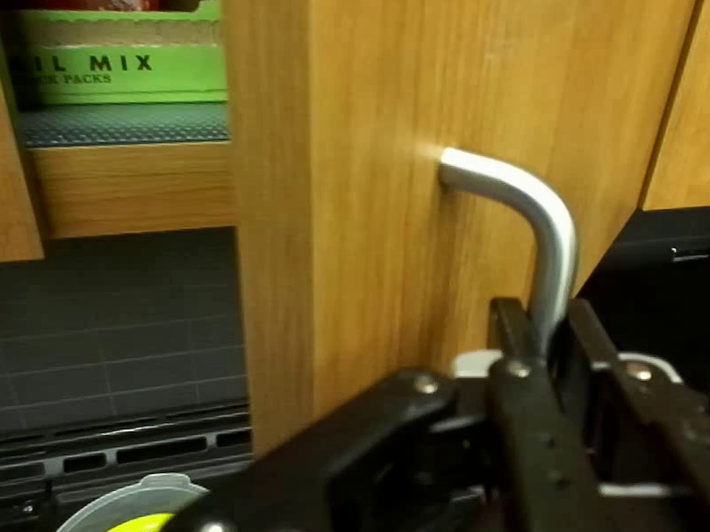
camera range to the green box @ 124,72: 422 millimeters.
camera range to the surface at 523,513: 80 millimeters.
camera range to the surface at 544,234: 138 millimeters.
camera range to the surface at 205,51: 425 millimeters.
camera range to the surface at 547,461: 91 millimeters.
